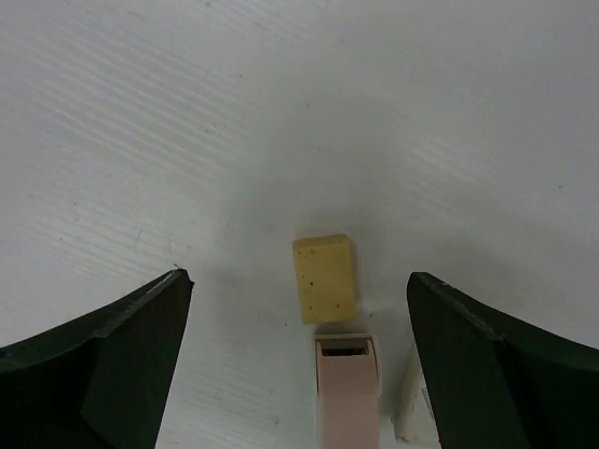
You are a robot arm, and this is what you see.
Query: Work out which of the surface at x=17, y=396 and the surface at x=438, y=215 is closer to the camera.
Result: The surface at x=17, y=396.
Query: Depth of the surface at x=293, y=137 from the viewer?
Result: 16.3 centimetres.
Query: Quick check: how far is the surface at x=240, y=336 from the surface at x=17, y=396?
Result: 13.1 centimetres.
